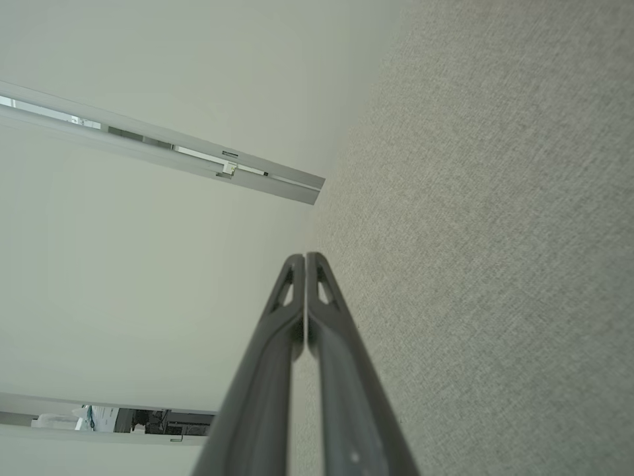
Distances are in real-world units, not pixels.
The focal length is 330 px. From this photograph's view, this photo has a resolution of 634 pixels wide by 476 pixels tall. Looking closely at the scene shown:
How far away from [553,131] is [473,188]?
46mm

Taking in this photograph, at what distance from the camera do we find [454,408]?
173 mm

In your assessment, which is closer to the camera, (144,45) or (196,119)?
(144,45)

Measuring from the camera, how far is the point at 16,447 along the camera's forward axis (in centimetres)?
86.5

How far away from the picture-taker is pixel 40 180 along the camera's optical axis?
0.682 metres

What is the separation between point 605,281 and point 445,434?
0.353ft

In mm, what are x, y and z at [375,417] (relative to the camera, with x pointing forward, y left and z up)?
(56, -10, -31)

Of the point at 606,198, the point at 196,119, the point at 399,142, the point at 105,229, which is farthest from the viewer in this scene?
the point at 105,229

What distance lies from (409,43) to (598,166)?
0.754 ft

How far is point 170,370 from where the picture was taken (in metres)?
1.106

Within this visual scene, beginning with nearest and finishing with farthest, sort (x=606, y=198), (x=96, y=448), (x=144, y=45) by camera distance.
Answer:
(x=606, y=198) < (x=144, y=45) < (x=96, y=448)

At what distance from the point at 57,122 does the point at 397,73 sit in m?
0.691

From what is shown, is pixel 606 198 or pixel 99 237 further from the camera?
pixel 99 237

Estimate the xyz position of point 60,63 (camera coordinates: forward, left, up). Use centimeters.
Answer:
(57.1, 48.7, 33.2)

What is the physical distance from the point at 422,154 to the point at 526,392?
0.160 m

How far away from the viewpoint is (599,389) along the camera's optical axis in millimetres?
122

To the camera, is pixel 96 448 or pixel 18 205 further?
pixel 96 448

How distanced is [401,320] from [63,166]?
79.5cm

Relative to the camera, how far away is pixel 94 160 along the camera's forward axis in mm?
681

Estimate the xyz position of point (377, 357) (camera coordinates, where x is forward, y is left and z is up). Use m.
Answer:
(0.235, -0.043, -0.085)

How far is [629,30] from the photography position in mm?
134

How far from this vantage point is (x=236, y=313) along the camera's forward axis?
1000 mm

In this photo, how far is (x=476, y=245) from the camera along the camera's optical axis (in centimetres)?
18.2
